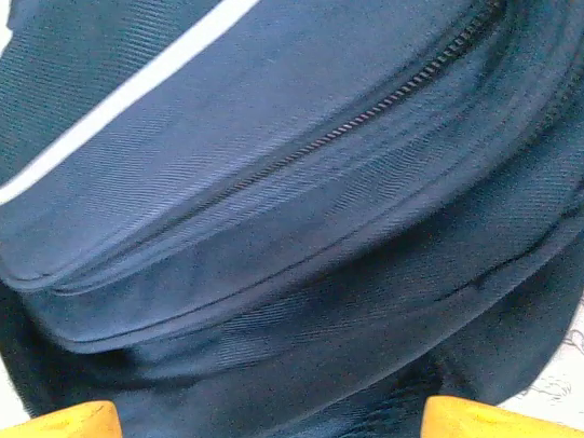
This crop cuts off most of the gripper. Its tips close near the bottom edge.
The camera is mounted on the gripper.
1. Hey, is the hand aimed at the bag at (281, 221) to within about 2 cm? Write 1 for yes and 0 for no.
0
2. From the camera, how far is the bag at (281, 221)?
The depth is 12.1 cm.
